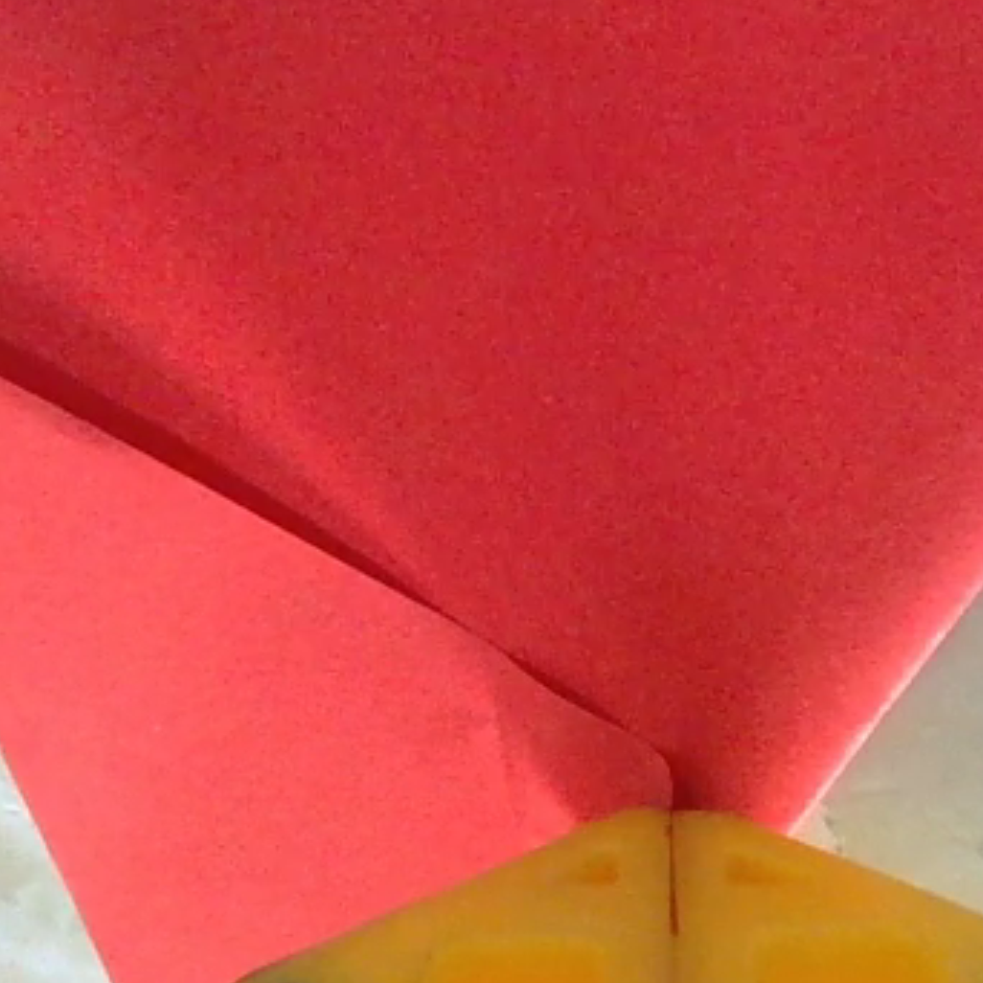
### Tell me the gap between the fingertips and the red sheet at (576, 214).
About 5.4 cm.

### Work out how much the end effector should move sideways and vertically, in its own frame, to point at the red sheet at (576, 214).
Left by 0.7 cm / up by 5.2 cm.

